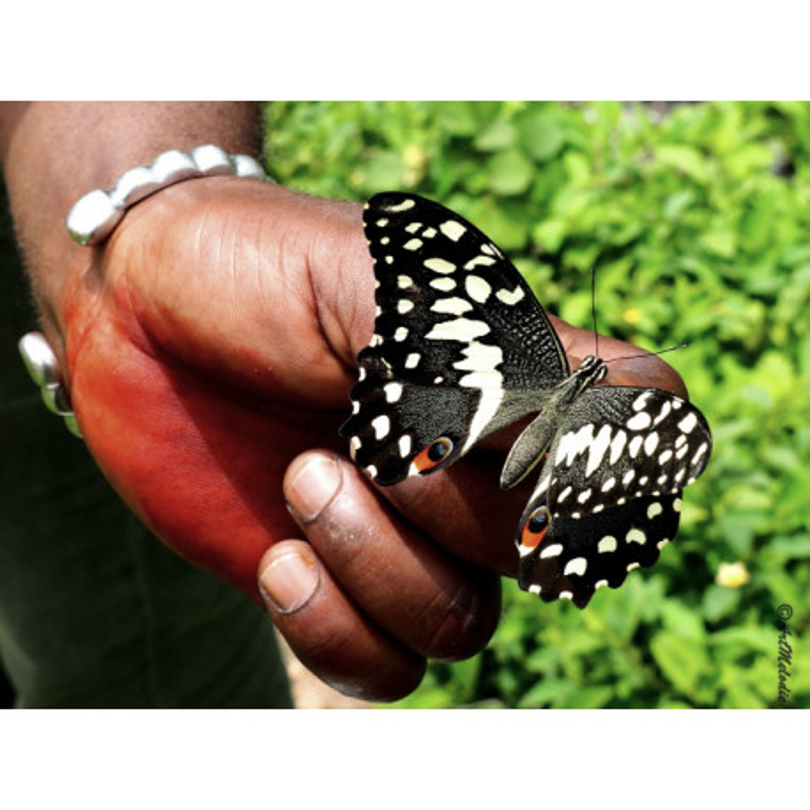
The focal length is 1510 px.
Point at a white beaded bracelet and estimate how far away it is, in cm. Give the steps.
Location: (105, 221)
Edges: (30, 374), (197, 147)
Size in the image = sqrt((197 - 30)**2 + (374 - 147)**2) = 282 px
Actual size ~ 6.3 cm
Distance from the camera = focal length * actual size / size in the image = 1510 * 6.3 / 282 = 33.7 cm
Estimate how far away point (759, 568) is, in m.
0.41
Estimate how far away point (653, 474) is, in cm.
28.1
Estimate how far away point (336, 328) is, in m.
0.31
